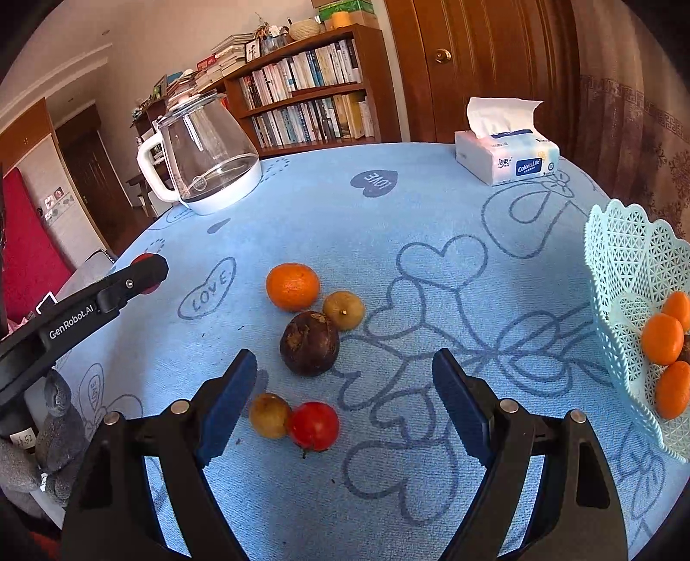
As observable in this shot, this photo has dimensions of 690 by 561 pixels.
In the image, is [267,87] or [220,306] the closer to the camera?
[220,306]

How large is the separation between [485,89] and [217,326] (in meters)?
1.22

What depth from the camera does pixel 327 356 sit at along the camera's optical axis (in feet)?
0.48

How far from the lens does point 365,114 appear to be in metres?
0.94

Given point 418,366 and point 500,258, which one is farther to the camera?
point 500,258

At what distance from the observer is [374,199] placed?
28.3cm

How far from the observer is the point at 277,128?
1221mm

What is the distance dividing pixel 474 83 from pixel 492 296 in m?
1.12

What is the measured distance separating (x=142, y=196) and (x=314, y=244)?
11.111 ft

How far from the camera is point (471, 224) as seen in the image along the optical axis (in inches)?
8.69

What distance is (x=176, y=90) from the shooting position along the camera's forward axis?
45.91 inches

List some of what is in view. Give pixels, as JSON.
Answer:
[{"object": "pale green lattice basket", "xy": [625, 267]}]

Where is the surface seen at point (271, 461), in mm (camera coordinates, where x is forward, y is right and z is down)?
(124, -41, 104)

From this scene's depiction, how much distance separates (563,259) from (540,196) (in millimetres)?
105

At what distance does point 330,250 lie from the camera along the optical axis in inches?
9.37

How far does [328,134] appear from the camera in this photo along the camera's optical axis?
1130 mm

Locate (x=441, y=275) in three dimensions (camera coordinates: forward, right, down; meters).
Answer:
(0.189, 0.074, -0.005)

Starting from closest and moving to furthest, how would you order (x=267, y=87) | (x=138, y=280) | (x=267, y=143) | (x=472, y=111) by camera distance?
(x=138, y=280)
(x=472, y=111)
(x=267, y=87)
(x=267, y=143)
